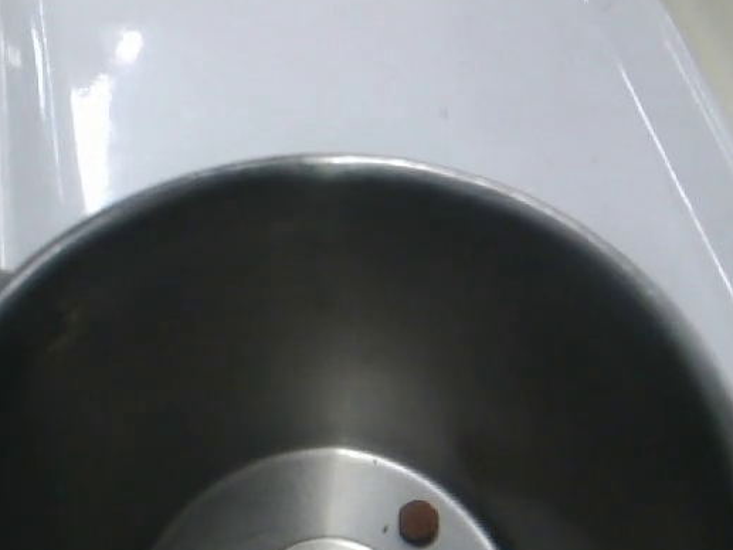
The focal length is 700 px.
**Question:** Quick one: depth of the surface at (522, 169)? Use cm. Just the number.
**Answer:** 18.3

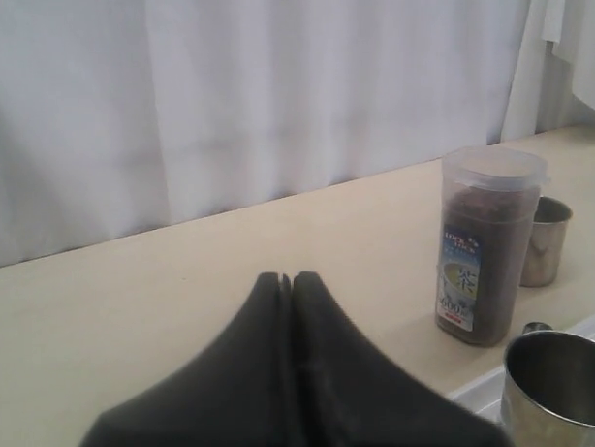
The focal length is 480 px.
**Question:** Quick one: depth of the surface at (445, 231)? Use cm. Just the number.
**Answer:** 42.7

